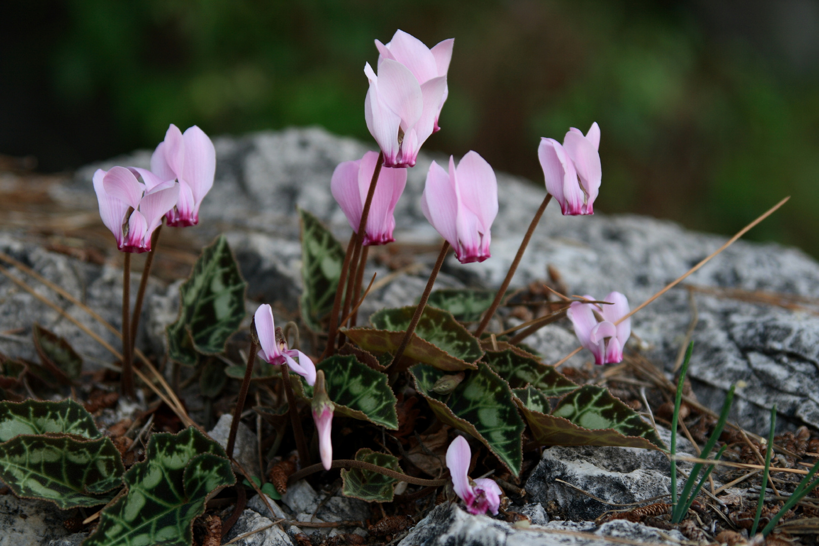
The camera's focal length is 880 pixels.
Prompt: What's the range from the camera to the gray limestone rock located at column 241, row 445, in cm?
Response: 37

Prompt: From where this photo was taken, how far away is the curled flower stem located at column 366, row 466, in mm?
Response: 323

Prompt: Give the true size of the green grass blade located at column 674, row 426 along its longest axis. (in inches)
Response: 2

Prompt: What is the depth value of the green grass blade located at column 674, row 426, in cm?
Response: 30

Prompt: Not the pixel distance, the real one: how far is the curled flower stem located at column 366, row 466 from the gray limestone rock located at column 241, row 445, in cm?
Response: 7

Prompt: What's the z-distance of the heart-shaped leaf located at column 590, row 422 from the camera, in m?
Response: 0.35

